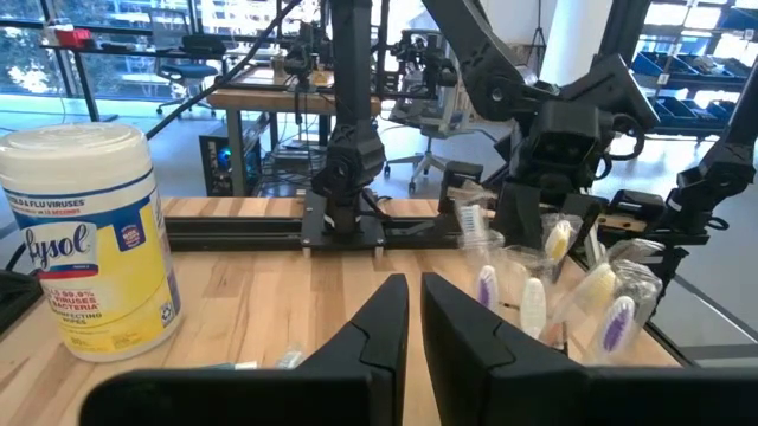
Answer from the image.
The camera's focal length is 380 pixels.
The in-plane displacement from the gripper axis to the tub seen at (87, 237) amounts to 0.254 m to the left and 0.067 m down.
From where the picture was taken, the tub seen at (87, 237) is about 0.313 m away.
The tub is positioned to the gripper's left.
